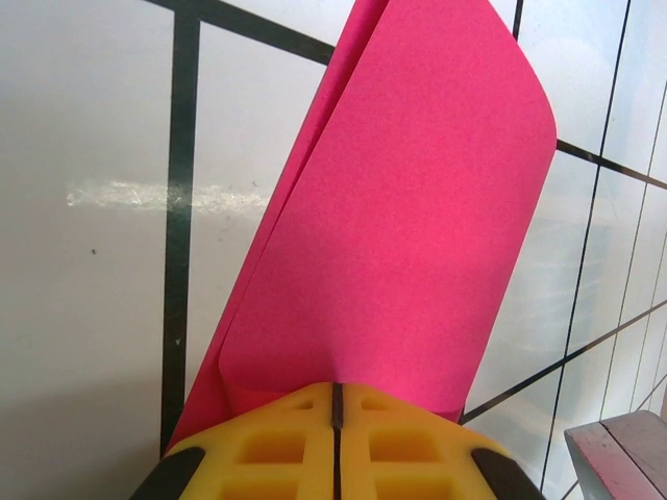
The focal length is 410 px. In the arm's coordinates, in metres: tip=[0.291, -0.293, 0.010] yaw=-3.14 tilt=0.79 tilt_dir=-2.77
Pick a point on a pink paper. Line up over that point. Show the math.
Pink paper: at (378, 283)
Spot straight below the gripper: (330, 398)
Gap right in the image ≈ 0.013 m
Gap up in the image ≈ 0.025 m
Image right, in the arm's axes = (cos(yaw), sin(yaw)) = (cos(-3.14), sin(-3.14)) = (-1.000, -0.002)
Image up, in the arm's axes = (-sin(yaw), cos(yaw)) = (0.002, -1.000)
Move = gap right × image right + gap up × image up = 0.013 × (-1.000, -0.002) + 0.025 × (0.002, -1.000) = (-0.013, -0.025) m
Goal = tip + move = (0.291, -0.293) + (-0.013, -0.025) = (0.278, -0.318) m
Length of the move = √((-0.013)² + (-0.025)²) = 0.028 m
Lined up before the move (within 0.02 m)? 0.028 ≥ 0.02, so no
